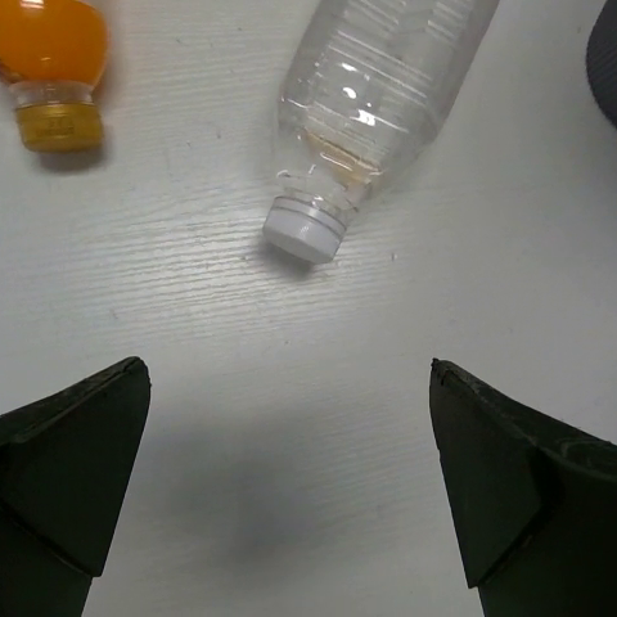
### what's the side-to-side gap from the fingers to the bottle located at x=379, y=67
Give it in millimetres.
right: 38 mm

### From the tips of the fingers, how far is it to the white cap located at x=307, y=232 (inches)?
4.1 in

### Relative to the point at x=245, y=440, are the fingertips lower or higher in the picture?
higher

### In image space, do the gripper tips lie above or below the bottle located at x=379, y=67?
below

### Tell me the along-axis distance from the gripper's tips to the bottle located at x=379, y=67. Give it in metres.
0.149 m

